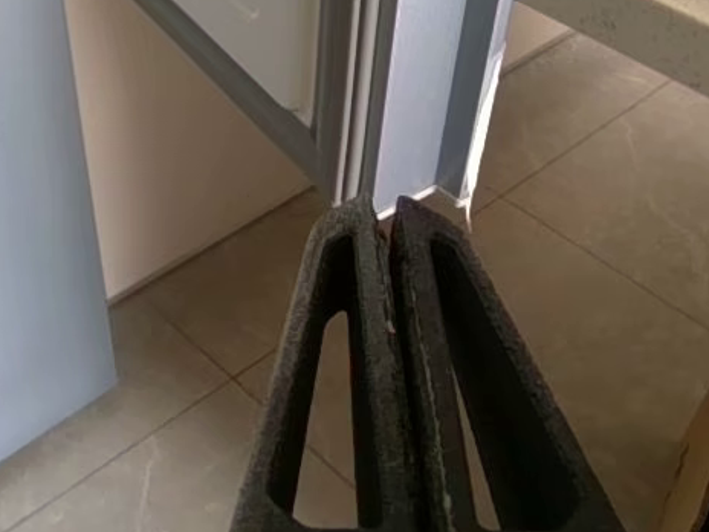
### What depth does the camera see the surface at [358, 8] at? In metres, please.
Roughly 0.398 m.

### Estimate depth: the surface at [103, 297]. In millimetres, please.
Depth: 1204 mm.

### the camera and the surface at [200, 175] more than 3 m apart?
No.

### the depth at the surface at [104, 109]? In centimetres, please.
Close to 115.3 cm.

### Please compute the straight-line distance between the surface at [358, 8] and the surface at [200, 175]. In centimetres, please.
Estimated: 97.5 cm.

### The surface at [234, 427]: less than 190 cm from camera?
Yes.

